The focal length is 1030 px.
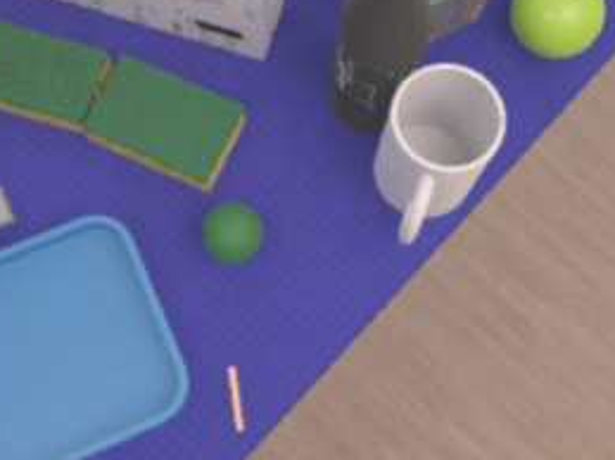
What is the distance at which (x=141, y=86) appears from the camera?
0.75 meters

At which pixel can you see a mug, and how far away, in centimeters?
[442,133], 77.2 centimeters

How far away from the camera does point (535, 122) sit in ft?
2.56

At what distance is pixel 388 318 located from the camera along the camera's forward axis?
151.1 centimetres

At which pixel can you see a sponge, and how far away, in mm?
(36,74), 750 mm

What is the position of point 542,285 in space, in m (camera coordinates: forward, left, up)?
(1.531, -0.353, -0.083)

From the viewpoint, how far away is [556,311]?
1.52 meters

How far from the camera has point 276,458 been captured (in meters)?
1.46

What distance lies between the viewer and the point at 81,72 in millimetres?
751

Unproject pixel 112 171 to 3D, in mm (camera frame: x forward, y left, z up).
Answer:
(759, 142, 43)

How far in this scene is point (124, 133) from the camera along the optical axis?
2.422ft

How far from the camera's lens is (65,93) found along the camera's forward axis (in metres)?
0.75
